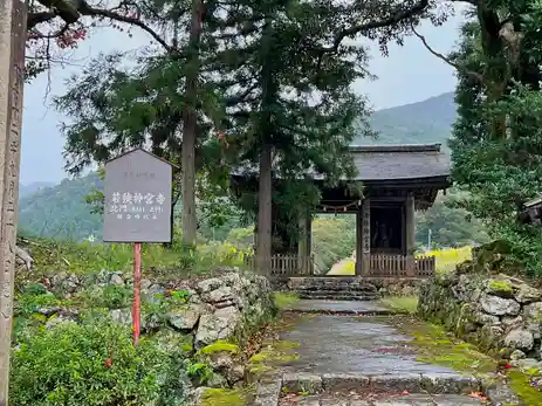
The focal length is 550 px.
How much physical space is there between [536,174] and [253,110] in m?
7.64

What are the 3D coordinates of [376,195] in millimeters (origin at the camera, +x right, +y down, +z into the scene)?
(4223, -258, 22231)

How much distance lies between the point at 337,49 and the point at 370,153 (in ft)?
34.5

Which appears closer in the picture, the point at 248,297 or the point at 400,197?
the point at 248,297

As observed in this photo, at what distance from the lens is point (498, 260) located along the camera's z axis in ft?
30.8

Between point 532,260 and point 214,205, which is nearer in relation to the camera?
point 532,260

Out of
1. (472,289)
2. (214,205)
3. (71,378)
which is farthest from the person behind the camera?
(214,205)

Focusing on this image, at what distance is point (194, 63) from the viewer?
413 inches

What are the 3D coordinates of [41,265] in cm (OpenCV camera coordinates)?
(-382, 103, 891)

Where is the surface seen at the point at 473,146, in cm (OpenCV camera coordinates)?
(424, -116, 1176)

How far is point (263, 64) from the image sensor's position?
1415cm

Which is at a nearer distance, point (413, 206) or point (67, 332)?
point (67, 332)

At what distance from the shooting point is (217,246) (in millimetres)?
13487

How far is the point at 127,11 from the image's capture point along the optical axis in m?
12.1

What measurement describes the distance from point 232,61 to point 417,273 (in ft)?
36.7

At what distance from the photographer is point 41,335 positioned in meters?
5.60

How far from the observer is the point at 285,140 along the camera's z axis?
1571 centimetres

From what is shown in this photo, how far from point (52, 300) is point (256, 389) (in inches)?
145

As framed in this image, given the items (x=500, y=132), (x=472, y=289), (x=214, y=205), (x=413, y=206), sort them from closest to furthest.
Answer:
1. (x=472, y=289)
2. (x=500, y=132)
3. (x=214, y=205)
4. (x=413, y=206)

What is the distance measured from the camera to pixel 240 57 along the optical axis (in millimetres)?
13784

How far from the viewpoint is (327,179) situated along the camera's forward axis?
672 inches

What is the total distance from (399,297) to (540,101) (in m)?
9.43

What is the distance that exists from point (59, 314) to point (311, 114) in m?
9.97
